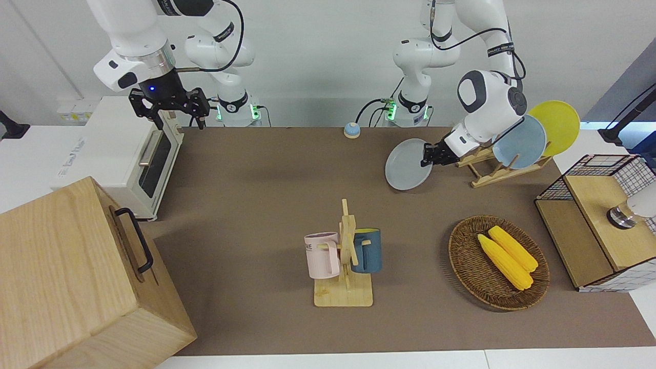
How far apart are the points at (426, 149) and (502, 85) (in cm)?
26.4
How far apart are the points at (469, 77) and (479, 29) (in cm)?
15.4
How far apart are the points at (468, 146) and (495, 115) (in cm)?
10.6
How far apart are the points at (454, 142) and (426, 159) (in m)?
0.163
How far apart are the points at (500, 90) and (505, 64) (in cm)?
15.2
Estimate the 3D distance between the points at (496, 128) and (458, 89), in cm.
14.5
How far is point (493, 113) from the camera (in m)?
0.766
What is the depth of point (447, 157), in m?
0.965
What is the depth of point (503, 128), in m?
0.785
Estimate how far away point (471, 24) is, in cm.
84.0
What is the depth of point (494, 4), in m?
0.789
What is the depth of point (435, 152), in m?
0.961
